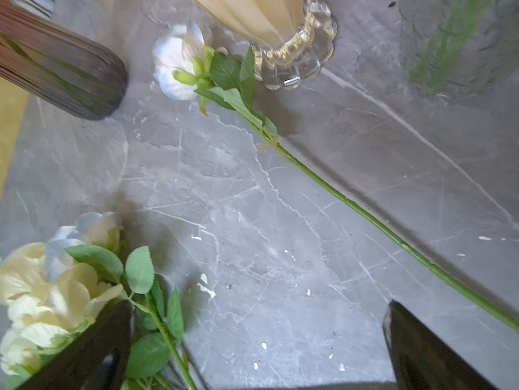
If the camera pans left, does the bloom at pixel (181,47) leave the frame earlier or later than whatever is at the centre right now?
Later
Suppose the picture were reflected as in a mirror. Where would the green leaf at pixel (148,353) sit relative to the gripper, right or left?
Right
To spot the green leaf near the beginning of an edge-to-edge sweep of the photo, should the sweep begin at the left or right edge?
Left
Which direction of camera yaw, right or left, would take the bloom farther from the middle of the image?
Right
